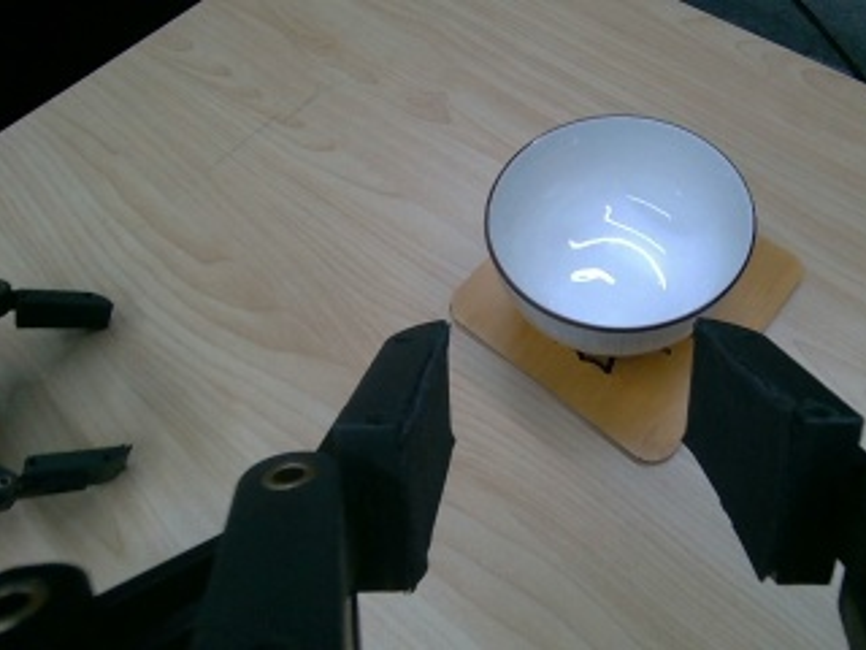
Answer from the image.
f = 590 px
width (the bowl)	0.112 meters
the bowl depth from viewpoint	0.274 meters
the coaster at column 626, row 396 to the bowl at column 618, row 209 straight line	0.091 meters
